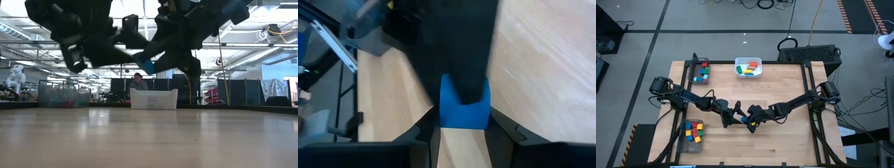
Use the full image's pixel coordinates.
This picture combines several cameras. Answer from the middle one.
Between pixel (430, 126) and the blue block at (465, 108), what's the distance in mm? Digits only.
26

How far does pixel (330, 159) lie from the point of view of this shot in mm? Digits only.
37

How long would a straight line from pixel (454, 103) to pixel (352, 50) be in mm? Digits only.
462

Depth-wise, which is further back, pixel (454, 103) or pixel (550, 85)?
pixel (550, 85)

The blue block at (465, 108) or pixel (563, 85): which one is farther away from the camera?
pixel (563, 85)

